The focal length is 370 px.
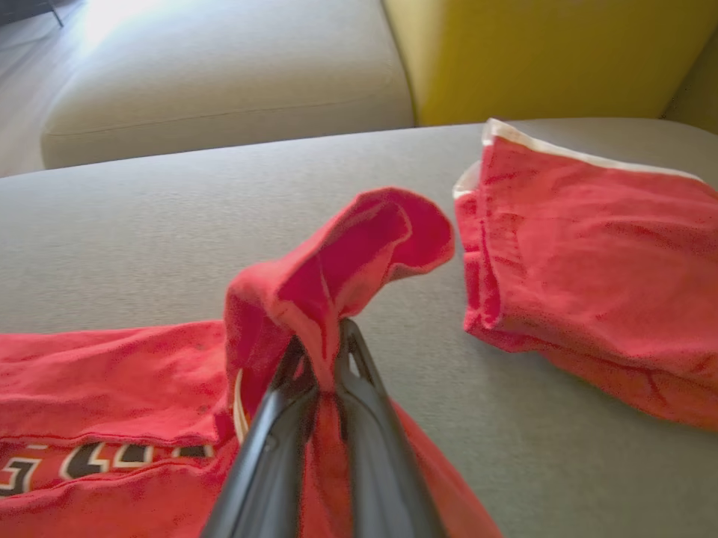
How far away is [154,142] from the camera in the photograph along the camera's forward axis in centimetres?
50.0

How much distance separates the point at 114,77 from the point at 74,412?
0.54 meters

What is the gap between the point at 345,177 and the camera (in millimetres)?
318

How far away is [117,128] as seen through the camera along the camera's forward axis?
49.3 centimetres

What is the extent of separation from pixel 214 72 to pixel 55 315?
41.8 centimetres

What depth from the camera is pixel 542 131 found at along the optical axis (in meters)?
0.38

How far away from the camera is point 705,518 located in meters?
0.17

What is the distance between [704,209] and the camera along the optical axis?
0.719ft

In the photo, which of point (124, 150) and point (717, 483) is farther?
point (124, 150)

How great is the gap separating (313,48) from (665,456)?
1.920 ft

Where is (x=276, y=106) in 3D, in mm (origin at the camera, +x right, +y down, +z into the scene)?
(-112, -218, 505)

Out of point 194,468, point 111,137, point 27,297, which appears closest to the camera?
point 194,468

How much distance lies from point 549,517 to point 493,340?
84mm

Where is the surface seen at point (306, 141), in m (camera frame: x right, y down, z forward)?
(-0.052, -0.122, 0.361)

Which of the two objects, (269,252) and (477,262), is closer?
(477,262)

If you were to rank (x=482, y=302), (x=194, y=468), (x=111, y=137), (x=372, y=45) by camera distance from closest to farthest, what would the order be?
1. (x=194, y=468)
2. (x=482, y=302)
3. (x=111, y=137)
4. (x=372, y=45)

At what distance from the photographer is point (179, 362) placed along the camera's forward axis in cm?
19.3

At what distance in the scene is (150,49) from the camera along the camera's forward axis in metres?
0.57

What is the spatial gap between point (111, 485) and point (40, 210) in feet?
0.92

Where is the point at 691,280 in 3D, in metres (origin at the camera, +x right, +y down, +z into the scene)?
(0.171, 0.006, 0.204)

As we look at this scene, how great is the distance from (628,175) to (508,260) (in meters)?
0.11

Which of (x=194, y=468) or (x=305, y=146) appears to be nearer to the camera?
(x=194, y=468)

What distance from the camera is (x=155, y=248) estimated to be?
267 millimetres
